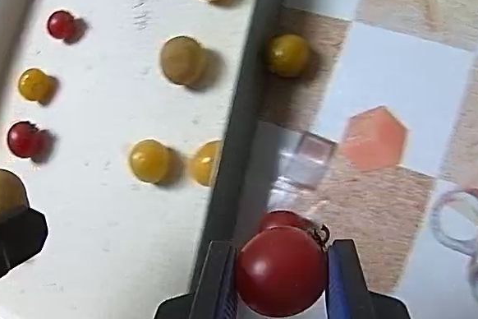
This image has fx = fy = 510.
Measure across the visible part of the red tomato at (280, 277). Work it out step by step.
True size ≈ 2.2 cm
Opposite edges: (280, 225), (280, 318)
Apparent size = 318 - 225 = 93 px
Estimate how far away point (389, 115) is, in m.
0.237
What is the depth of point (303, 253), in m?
0.112
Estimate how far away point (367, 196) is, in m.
0.231
